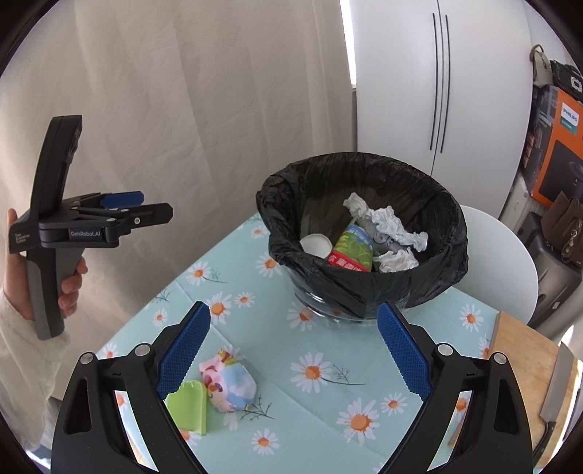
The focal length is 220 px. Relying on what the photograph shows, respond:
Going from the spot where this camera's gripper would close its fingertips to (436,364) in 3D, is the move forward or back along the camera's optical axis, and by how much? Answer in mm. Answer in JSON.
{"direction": "back", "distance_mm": 68}

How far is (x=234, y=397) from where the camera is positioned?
242mm

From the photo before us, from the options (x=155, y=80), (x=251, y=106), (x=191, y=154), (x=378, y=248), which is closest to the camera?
(x=378, y=248)

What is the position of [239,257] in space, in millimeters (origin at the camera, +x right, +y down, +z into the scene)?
(-107, 32, 462)

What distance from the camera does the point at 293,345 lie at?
1.042 feet

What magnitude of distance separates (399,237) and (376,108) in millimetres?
1092

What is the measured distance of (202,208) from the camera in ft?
2.170

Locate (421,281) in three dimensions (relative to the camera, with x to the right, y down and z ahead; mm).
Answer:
(125, 38, 187)

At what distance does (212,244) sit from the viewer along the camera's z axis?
29.59 inches

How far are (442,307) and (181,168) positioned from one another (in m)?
0.692

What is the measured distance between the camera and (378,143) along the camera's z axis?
3.881 feet

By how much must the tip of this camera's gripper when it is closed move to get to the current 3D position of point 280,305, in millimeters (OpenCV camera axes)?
(-18, 71, 241)

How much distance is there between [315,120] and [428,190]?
770mm

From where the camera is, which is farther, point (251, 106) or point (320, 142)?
point (320, 142)

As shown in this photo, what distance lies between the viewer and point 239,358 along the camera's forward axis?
31.0cm

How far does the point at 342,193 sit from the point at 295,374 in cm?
30.5

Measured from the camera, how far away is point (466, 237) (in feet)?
0.601

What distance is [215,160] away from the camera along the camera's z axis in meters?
0.626

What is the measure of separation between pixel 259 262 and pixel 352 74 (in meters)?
1.198

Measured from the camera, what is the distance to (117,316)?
0.511 metres

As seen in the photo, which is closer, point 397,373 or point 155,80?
point 397,373

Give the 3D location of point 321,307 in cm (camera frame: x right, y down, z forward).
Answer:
(3.6, 7.6, 25.6)

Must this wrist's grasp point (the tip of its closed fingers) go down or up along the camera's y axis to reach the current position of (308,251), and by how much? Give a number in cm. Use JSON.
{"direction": "up", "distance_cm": 2.4}

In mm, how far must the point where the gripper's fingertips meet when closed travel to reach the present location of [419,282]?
135

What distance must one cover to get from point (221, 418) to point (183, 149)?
0.618 metres

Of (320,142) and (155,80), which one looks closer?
(155,80)

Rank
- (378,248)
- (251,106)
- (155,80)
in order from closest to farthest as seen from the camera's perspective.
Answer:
(378,248), (155,80), (251,106)
